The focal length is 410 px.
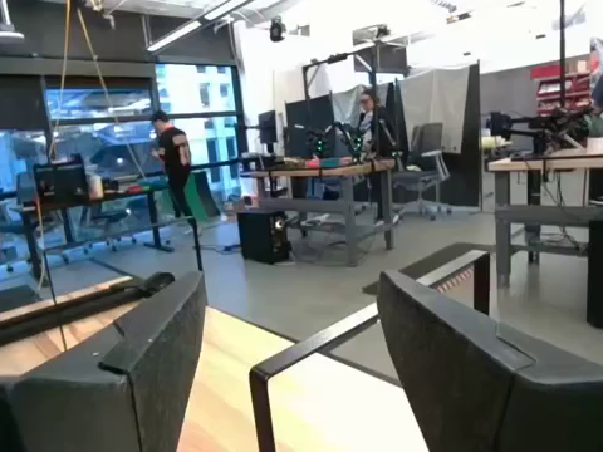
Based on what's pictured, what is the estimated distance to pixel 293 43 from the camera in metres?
4.659

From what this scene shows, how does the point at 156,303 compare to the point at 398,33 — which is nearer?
the point at 156,303

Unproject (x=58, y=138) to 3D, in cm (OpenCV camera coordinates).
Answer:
(-242.6, -87.2, 383.0)

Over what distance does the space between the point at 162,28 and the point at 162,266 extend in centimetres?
279.8

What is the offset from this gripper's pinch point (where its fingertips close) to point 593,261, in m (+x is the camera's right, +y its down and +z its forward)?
(1.376, 0.152, 1.954)

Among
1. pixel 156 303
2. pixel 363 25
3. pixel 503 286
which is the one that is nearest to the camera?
pixel 156 303

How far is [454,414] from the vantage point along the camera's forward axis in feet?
0.252

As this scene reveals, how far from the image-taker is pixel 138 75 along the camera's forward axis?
13.984 feet

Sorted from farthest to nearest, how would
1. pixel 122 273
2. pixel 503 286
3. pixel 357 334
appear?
pixel 122 273
pixel 503 286
pixel 357 334

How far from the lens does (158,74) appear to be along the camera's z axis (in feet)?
14.448

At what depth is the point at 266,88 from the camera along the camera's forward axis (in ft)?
15.485

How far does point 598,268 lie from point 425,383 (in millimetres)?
2401

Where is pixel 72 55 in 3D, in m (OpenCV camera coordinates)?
(-2.312, -1.718, 3.872)

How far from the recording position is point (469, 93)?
3.757 metres

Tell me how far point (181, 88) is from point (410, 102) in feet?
8.217

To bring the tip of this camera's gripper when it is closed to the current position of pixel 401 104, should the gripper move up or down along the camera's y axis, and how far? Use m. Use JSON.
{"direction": "up", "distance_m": 1.110}

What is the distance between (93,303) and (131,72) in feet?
14.020

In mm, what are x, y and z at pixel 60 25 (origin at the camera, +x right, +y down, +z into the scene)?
(-2385, -1989, 3790)

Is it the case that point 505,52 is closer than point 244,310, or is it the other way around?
point 244,310

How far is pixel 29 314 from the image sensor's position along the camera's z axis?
0.599m

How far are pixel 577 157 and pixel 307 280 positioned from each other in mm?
1634

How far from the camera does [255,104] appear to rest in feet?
15.490

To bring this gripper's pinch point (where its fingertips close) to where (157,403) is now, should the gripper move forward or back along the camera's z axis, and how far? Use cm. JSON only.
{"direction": "back", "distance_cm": 4.2}

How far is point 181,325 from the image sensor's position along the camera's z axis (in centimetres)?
8.0

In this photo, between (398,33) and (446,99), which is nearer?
(446,99)

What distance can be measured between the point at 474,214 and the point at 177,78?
3.485 m

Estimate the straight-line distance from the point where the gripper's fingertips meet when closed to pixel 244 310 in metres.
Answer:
2.376
